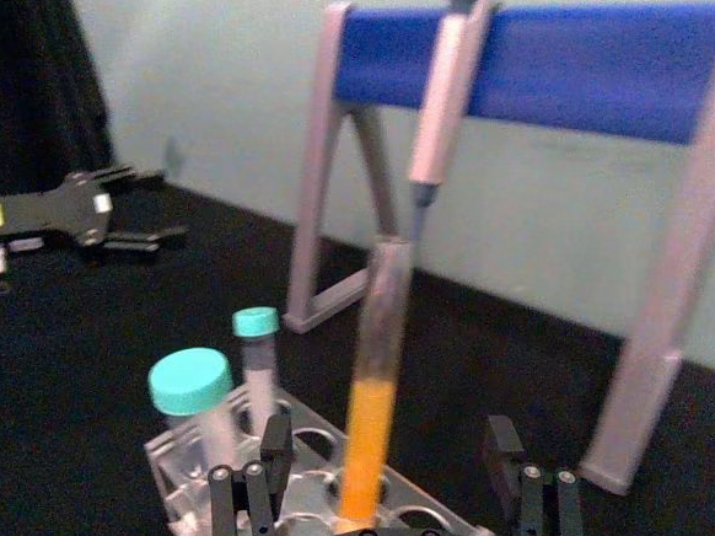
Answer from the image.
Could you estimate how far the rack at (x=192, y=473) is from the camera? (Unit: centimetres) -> 23.1 centimetres
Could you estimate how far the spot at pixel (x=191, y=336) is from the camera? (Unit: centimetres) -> 45.0 centimetres
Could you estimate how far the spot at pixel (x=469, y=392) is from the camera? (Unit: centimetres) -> 37.7 centimetres
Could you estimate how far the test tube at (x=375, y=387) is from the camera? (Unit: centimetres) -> 21.5 centimetres
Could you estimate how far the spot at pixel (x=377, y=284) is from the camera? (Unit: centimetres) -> 20.1 centimetres
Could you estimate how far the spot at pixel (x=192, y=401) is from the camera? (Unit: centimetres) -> 20.9 centimetres
